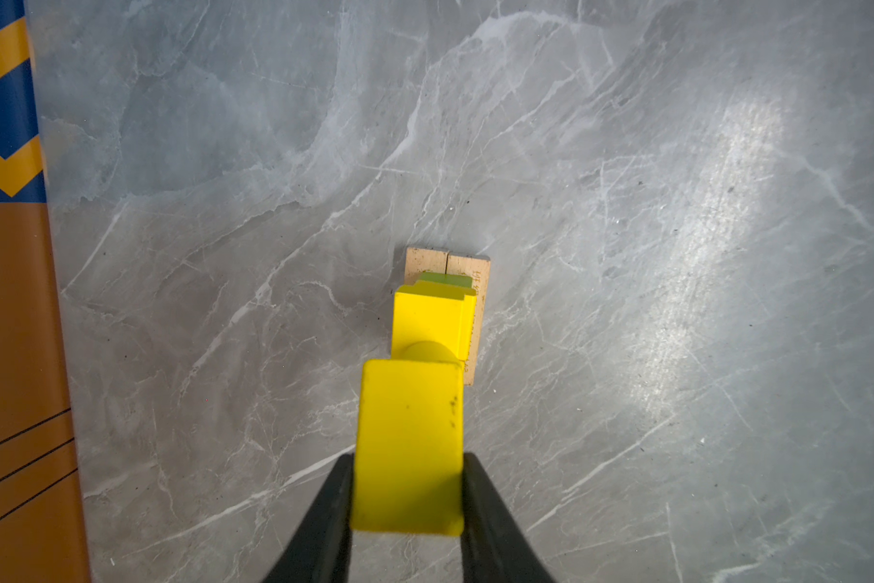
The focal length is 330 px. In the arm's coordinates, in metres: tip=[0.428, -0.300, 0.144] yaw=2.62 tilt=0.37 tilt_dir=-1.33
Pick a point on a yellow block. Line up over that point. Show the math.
Yellow block: pixel (409, 444)
Spot straight below the gripper: (404, 475)
Gap right in the picture ≈ 0.003 m
Gap up in the picture ≈ 0.013 m
Picture right, in the arm's axes = (cos(yaw), sin(yaw)) = (cos(2.62), sin(2.62)) = (-0.867, 0.498)
Picture up, in the arm's axes = (-sin(yaw), cos(yaw)) = (-0.498, -0.867)
Move = gap right · picture right + gap up · picture up = 0.003 · (-0.867, 0.498) + 0.013 · (-0.498, -0.867) = (-0.009, -0.010) m
Target = tip + move = (0.428, -0.300) + (-0.009, -0.010) = (0.419, -0.310) m
Distance to move = √((-0.009)² + (-0.010)²) = 0.013 m
Lined up to begin with (within 0.02 m)? 0.013 < 0.02, so yes
